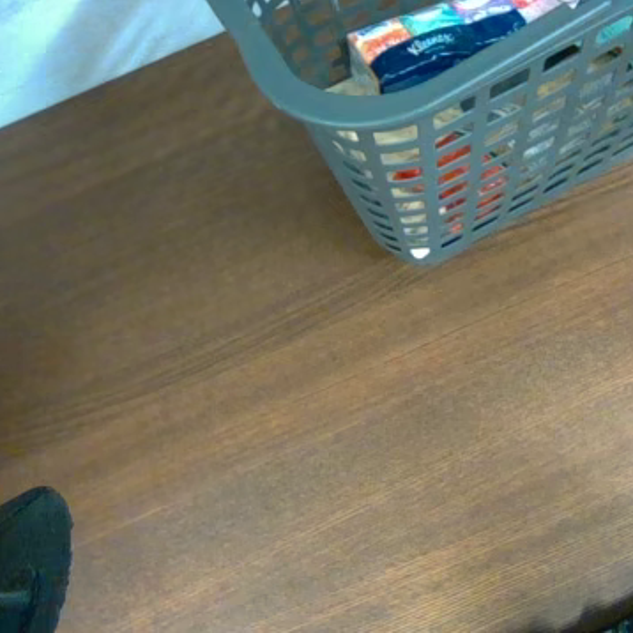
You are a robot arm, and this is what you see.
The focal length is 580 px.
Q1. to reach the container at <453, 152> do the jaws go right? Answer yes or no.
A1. Yes.

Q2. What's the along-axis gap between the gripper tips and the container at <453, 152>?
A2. Approximately 31.5 centimeters.

